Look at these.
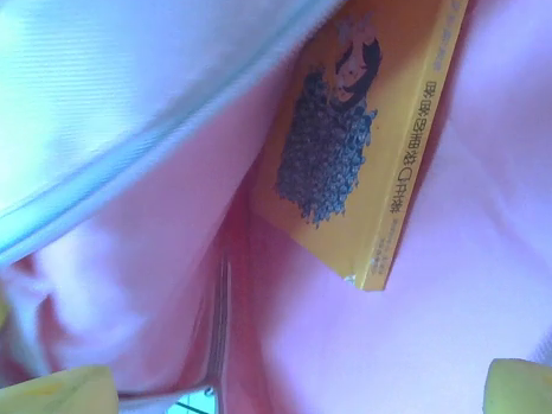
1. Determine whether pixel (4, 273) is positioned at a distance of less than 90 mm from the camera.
No
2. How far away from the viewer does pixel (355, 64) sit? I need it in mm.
232
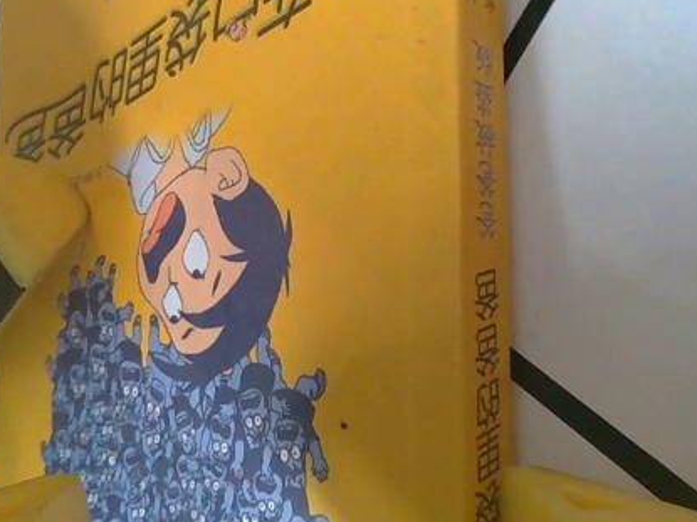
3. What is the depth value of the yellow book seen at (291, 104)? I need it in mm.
115
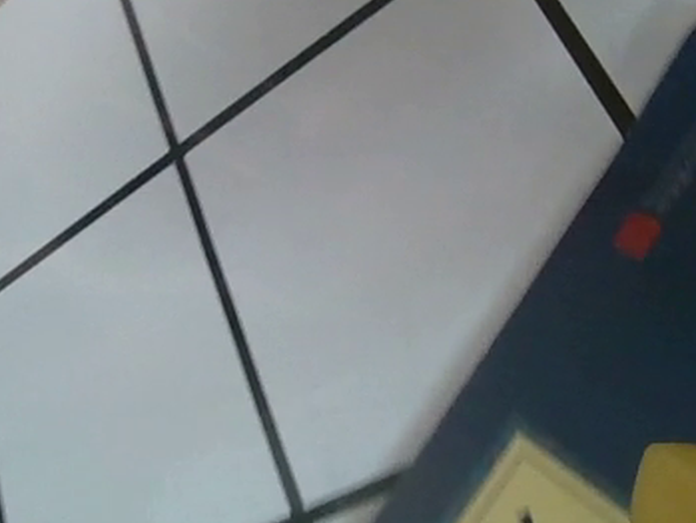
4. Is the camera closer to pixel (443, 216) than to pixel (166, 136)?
Yes
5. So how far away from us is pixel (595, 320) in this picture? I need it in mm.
146
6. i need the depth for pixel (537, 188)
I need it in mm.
164
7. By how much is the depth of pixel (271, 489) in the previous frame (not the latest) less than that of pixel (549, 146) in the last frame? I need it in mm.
52
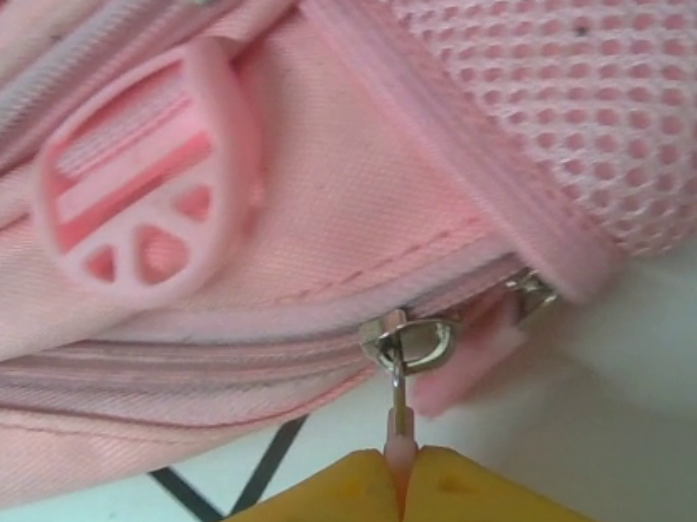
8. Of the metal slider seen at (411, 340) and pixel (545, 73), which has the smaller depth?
pixel (545, 73)
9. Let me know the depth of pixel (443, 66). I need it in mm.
87
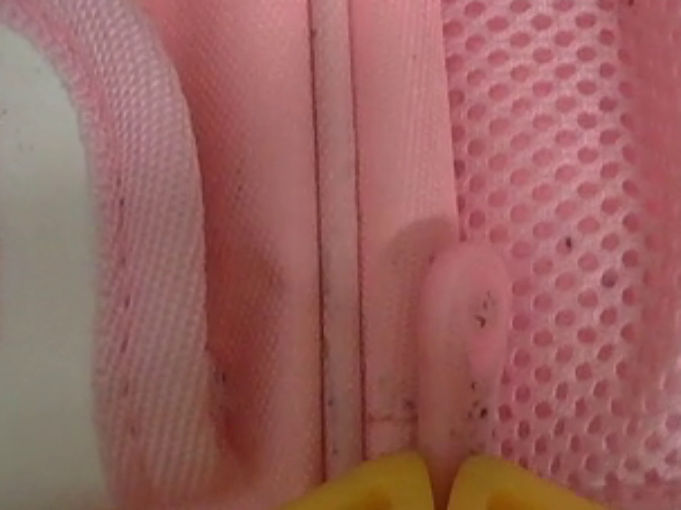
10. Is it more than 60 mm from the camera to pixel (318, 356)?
Yes
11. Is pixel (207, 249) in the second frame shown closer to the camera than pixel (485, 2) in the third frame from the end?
Yes
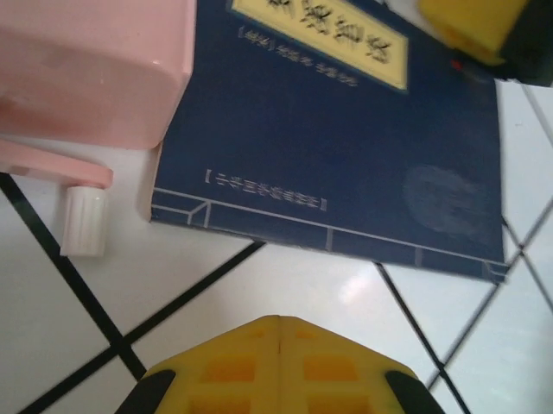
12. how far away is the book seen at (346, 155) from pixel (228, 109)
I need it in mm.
53
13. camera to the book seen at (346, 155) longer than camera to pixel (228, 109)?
Yes
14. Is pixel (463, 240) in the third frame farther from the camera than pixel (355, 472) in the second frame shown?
Yes
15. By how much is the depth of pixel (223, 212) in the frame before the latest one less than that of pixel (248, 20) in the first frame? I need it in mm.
32
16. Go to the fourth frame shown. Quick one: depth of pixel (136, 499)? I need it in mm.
134
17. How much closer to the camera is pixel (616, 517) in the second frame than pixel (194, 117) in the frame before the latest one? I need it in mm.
26
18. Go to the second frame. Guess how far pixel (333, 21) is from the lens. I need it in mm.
111
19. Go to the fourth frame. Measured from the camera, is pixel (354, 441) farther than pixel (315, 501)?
Yes
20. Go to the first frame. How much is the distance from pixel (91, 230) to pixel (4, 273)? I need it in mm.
30
